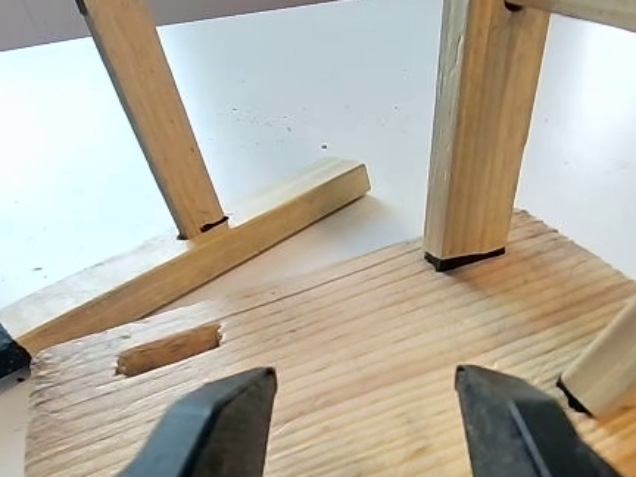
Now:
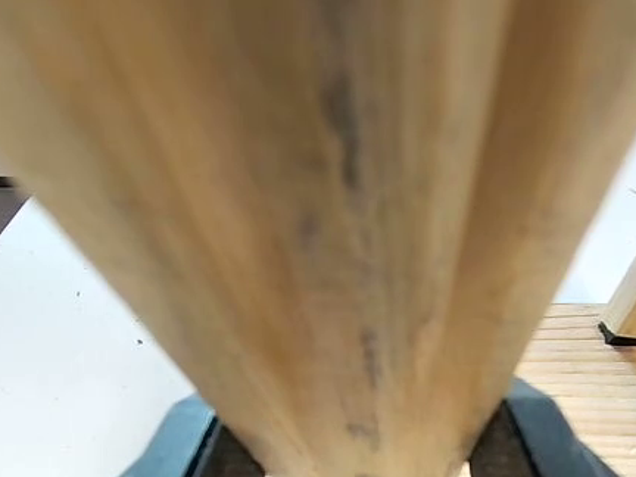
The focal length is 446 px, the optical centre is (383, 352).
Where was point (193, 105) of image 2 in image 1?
out of view
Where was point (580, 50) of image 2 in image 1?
out of view
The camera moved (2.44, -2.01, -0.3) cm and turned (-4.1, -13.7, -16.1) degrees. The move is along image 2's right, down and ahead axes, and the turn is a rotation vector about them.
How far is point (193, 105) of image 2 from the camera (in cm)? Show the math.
Match in image 1: out of view, so can't triangulate
Estimated depth ≈ 3.5 cm
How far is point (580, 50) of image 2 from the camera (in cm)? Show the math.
Match in image 1: out of view, so can't triangulate
Estimated depth ≈ 3.5 cm
